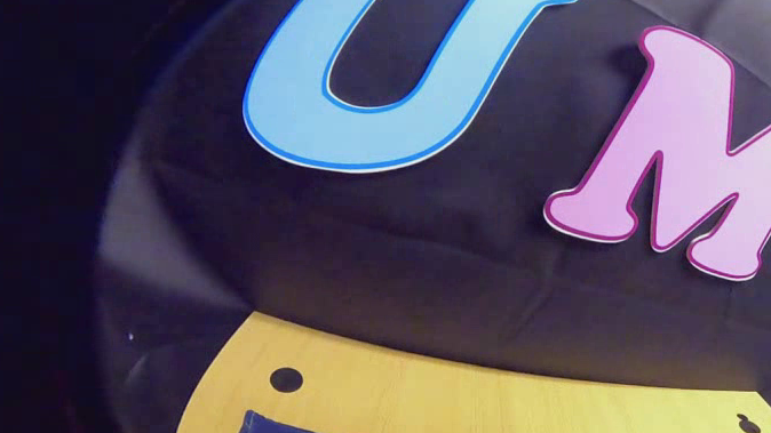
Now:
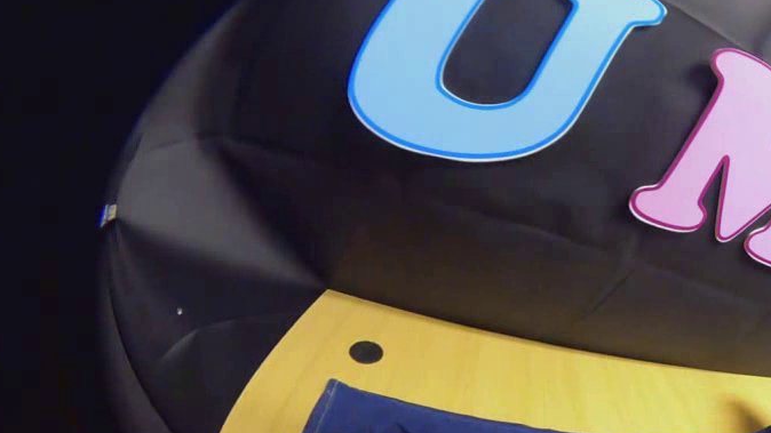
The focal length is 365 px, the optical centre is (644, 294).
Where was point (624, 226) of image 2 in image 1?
[541, 238]
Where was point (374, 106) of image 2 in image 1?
[264, 120]
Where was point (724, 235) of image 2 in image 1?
[662, 244]
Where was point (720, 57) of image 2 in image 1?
[650, 36]
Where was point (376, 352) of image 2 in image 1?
[297, 380]
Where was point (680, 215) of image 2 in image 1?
[605, 222]
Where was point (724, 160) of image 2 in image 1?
[657, 157]
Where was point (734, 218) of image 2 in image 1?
[673, 224]
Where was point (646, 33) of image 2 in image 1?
[560, 13]
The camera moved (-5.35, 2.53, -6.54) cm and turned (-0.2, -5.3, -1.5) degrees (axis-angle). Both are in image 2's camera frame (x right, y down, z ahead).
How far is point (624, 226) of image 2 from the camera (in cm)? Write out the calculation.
In image 1: (541, 238)
Lens distortion: too large to triangulate
Depth ≈ 48.8 cm
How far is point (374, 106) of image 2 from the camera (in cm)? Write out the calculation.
In image 1: (264, 120)
Lens distortion: too large to triangulate
Depth ≈ 27.1 cm
